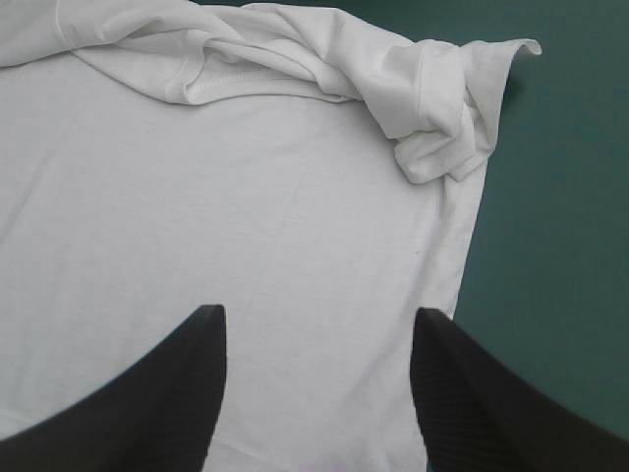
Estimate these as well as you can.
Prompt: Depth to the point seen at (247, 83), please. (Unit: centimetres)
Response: 47.8 cm

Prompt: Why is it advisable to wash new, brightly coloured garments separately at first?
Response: Their dye may run and stain other clothes in the wash.

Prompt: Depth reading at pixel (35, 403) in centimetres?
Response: 38.3 cm

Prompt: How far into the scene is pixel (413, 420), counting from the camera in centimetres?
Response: 34.9 cm

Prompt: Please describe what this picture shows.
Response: A piece of white fabric, bunched and folded along its upper edge, lies on a dark green surface, with two dark gripper fingers visible at the bottom of the view.

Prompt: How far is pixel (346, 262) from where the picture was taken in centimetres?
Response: 39.1 cm

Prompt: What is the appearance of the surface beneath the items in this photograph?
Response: The surface is plain and dark green.

